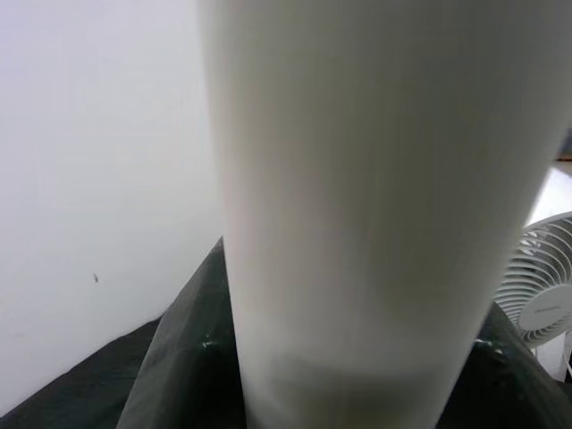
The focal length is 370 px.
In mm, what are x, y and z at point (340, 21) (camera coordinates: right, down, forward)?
(6, -22, 43)

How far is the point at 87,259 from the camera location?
488mm

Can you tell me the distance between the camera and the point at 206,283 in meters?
0.07

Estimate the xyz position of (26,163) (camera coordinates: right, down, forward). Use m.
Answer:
(-0.300, -0.055, 0.412)

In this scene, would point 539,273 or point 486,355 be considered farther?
point 539,273

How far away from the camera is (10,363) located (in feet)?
1.42

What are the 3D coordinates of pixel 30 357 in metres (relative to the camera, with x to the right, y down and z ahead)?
(-0.321, 0.181, 0.448)

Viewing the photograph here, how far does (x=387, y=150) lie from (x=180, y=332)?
0.04m

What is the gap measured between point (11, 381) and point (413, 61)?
1.872 ft

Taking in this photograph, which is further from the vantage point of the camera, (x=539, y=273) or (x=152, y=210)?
(x=152, y=210)

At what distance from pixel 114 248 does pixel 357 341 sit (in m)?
0.53

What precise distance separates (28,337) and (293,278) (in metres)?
0.52

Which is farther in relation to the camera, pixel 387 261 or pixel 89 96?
pixel 89 96

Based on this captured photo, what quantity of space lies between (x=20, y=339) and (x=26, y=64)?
31.6 cm

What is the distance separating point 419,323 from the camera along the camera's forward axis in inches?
2.37

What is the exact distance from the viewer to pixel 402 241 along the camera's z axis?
54 mm

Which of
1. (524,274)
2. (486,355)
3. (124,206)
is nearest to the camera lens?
(486,355)

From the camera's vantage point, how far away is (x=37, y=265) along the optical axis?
17.25 inches

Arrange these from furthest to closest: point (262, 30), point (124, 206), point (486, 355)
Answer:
point (124, 206) → point (486, 355) → point (262, 30)

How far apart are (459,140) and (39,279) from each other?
523 millimetres

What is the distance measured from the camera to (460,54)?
0.04 m

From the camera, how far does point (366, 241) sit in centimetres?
5.4

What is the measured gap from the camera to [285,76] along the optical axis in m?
0.04
